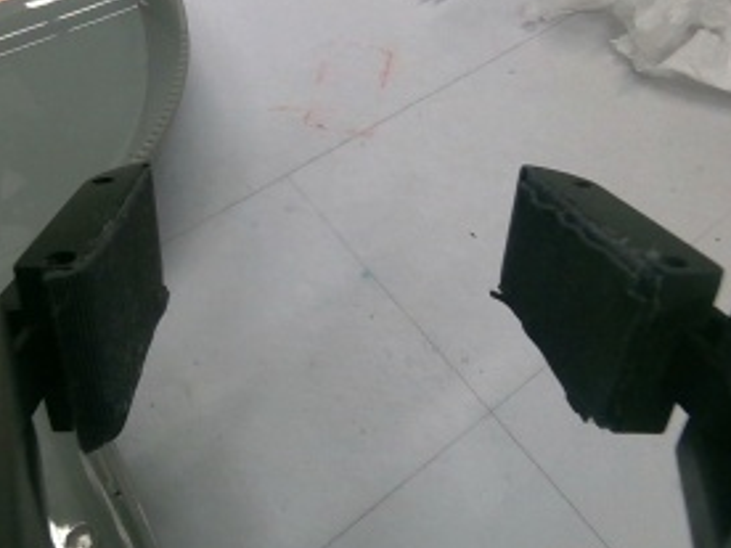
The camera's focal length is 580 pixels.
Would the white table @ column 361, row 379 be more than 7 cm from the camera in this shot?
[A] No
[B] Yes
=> [B]
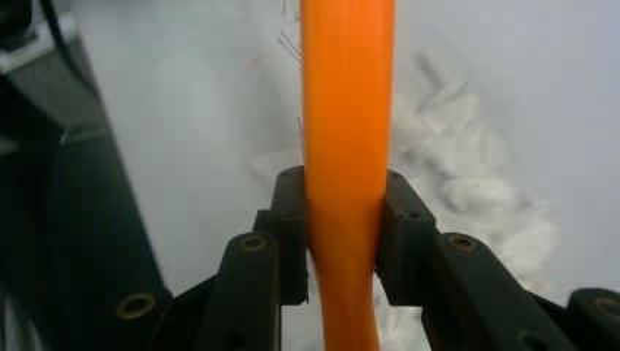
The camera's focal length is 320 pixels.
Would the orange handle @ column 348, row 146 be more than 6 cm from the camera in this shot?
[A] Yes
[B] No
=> [A]
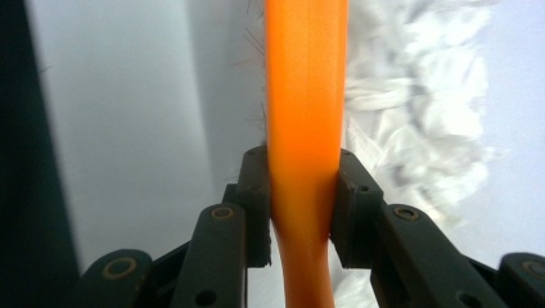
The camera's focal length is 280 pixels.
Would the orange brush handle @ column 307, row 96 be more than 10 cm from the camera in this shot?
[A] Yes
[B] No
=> [B]
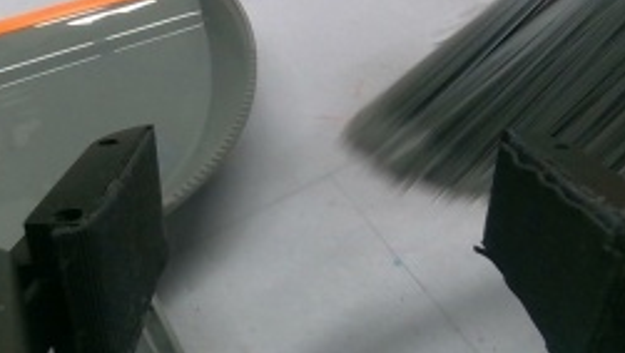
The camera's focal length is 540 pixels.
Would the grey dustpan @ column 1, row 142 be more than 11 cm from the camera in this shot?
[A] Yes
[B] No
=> [A]
